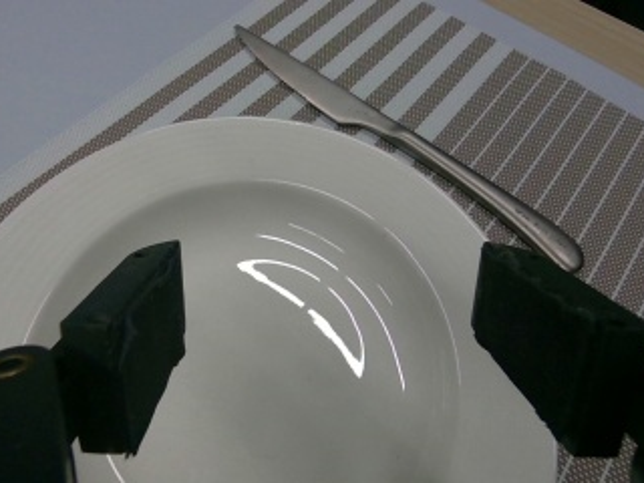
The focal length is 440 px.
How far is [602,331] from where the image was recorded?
69 mm

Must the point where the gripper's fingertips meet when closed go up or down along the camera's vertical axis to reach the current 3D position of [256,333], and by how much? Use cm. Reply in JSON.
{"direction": "down", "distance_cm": 3.2}

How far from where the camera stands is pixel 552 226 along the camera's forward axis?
8.64 inches

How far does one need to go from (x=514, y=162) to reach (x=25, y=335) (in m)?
0.239

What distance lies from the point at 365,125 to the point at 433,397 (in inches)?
5.60

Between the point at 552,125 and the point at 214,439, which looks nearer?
the point at 214,439

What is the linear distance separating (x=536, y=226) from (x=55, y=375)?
0.215 m

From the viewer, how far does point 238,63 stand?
0.254 m

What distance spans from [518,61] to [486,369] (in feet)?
0.675

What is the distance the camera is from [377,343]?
178mm

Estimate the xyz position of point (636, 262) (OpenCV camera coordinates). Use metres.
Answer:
(0.151, 0.010, 0.220)

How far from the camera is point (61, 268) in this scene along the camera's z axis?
0.517 feet

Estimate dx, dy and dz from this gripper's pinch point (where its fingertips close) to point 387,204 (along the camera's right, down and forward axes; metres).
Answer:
(0.026, -0.022, 0.071)

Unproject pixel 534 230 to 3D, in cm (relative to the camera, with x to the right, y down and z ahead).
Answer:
(10.2, -0.5, 21.8)

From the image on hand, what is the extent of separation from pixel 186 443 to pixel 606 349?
14.2cm

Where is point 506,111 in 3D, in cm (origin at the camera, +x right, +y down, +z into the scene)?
(10.4, -7.4, 25.6)

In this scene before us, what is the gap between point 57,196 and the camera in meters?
0.165

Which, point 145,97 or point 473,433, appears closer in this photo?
point 473,433

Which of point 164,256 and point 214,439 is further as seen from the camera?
point 214,439

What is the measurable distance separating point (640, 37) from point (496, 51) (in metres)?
0.142

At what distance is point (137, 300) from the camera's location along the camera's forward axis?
0.071 m

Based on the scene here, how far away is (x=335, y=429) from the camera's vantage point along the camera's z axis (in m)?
0.166

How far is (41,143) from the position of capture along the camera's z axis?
0.215m

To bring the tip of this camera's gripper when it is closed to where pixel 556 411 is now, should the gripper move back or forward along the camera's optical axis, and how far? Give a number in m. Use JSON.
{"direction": "back", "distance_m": 0.035}

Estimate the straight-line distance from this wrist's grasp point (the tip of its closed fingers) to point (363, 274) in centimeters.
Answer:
7.5

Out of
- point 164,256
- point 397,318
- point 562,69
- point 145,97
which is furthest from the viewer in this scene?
point 562,69

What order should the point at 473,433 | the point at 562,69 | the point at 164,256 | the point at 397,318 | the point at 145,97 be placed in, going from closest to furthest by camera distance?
1. the point at 164,256
2. the point at 473,433
3. the point at 397,318
4. the point at 145,97
5. the point at 562,69
